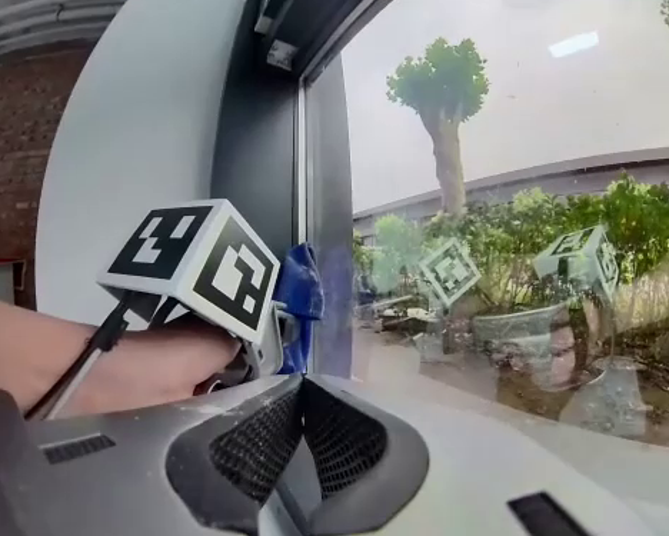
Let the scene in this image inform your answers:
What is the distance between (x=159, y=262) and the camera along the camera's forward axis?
0.252ft

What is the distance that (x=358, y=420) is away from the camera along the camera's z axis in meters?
0.07

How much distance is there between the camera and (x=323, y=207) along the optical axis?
30.9cm

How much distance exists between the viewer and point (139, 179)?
0.21 m

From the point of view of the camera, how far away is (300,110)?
29.8 centimetres

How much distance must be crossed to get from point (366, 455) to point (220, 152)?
0.34 metres

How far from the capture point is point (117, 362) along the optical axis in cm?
6.6

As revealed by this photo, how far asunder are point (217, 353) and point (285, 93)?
0.38 metres

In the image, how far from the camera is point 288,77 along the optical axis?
11.35 inches

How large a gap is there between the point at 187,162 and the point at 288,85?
0.21 meters

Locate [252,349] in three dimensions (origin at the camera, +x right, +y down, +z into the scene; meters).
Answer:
(-0.048, 0.049, 0.117)

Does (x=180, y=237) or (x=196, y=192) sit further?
(x=196, y=192)

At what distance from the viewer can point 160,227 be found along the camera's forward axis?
0.09m

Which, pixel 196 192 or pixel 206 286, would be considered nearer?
pixel 206 286

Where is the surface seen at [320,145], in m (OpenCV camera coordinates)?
(-0.017, -0.190, 0.307)

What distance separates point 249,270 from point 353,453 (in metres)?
0.10

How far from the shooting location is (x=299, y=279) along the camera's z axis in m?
0.25

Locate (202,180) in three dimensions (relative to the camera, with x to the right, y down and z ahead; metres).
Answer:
(-0.182, -0.125, 0.256)

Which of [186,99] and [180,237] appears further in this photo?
[186,99]

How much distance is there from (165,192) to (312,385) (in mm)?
304

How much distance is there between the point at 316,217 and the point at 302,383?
0.25 m
